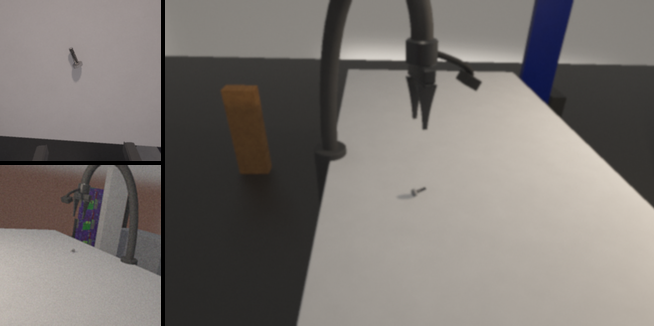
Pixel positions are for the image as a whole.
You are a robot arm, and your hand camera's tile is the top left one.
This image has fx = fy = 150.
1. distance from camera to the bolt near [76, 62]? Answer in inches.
10.5
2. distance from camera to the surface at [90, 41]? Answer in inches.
10.4
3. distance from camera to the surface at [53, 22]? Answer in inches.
9.6
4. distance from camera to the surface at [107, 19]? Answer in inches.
9.8
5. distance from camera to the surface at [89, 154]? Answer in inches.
73.9
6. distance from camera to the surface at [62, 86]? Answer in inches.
11.9
